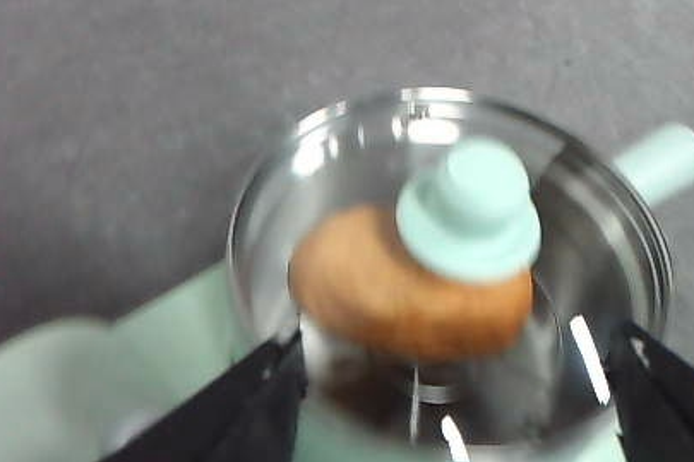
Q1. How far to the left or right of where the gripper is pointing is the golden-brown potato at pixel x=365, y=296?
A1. 3.3 centimetres left.

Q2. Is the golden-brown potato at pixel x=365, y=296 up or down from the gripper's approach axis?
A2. Down.

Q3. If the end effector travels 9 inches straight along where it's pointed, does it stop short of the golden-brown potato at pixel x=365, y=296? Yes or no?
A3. No.

